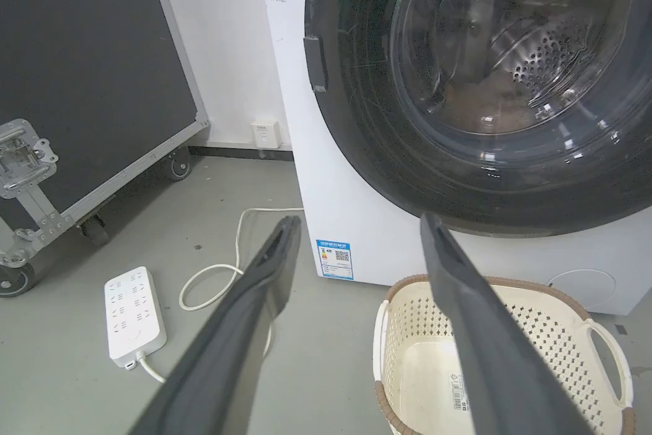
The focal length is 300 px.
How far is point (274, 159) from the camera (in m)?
1.208
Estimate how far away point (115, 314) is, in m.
0.622
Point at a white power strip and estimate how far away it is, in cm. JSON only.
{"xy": [134, 319], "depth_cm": 60.8}
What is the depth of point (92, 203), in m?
0.746
